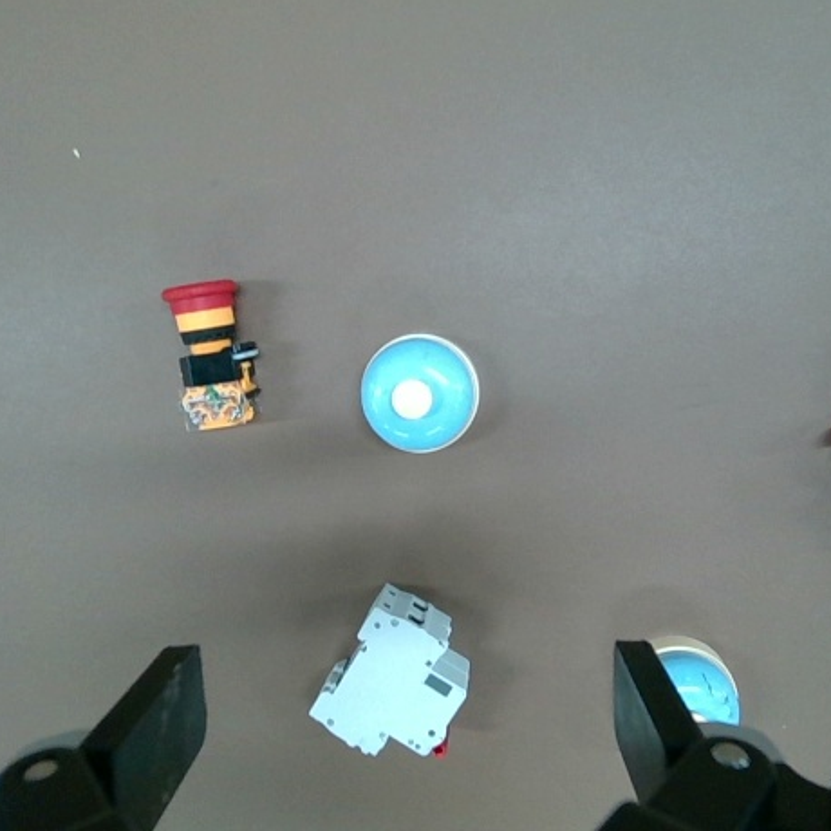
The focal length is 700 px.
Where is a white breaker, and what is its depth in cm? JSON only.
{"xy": [400, 690], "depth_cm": 36.7}
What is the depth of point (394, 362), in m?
0.352
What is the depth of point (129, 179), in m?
0.381
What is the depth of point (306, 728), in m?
0.411
